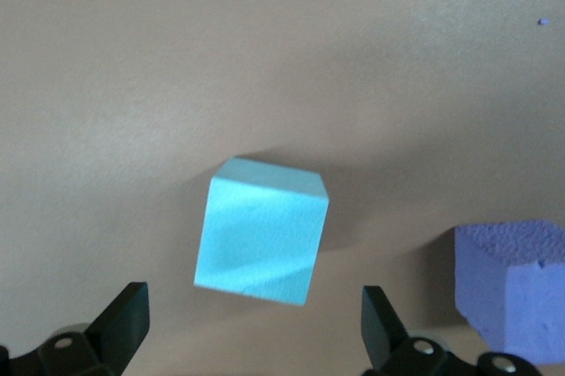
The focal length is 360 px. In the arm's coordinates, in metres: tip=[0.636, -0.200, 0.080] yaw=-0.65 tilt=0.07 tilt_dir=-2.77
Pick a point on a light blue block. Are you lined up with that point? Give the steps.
Light blue block: at (261, 230)
Where the gripper would land: (260, 281)
Offset right in the picture: about 0.002 m
Offset up in the picture: about 0.028 m
Picture right, in the arm's axes = (cos(yaw), sin(yaw)) = (cos(-0.65), sin(-0.65)) = (0.796, -0.605)
Picture up, in the arm's axes = (-sin(yaw), cos(yaw)) = (0.605, 0.796)
Move = offset right * picture right + offset up * picture up = 0.002 * (0.796, -0.605) + 0.028 * (0.605, 0.796) = (0.019, 0.021) m
New position = tip + move = (0.636, -0.200) + (0.019, 0.021) = (0.655, -0.179) m
Length of the move = sqrt(0.019^2 + 0.021^2) = 0.028 m
Lined up (within 0.02 m)? 0.028 >= 0.02, so no
